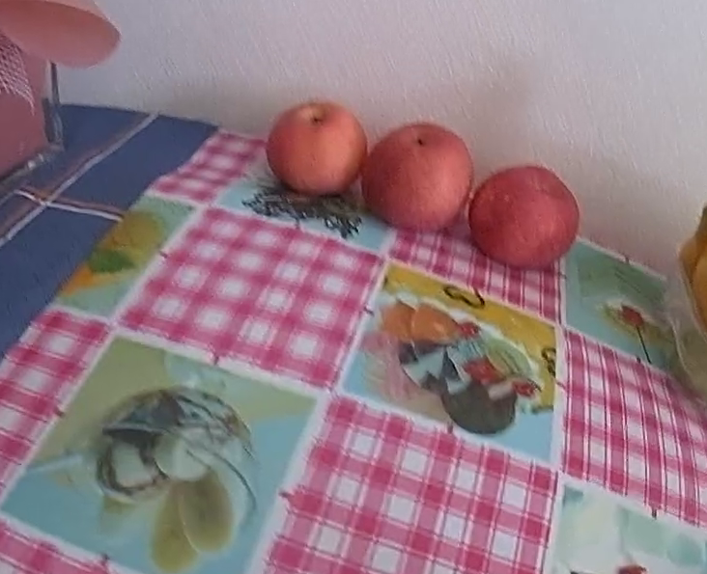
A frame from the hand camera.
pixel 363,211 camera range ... 43 cm
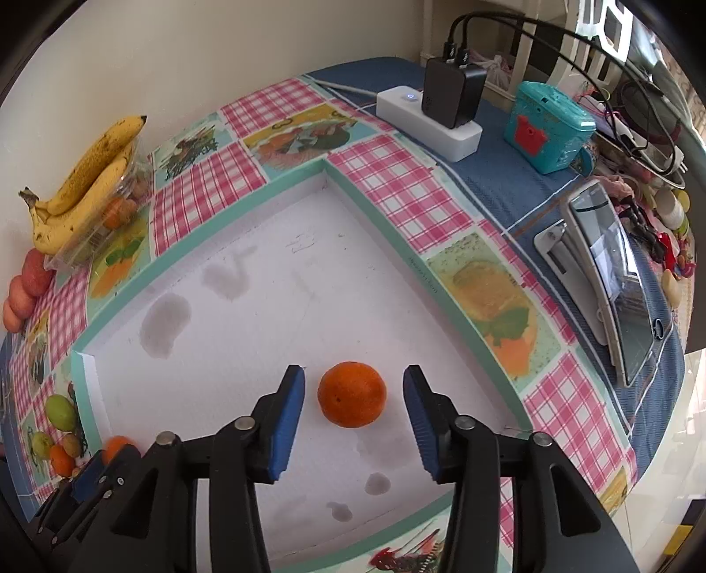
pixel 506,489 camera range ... 12 cm
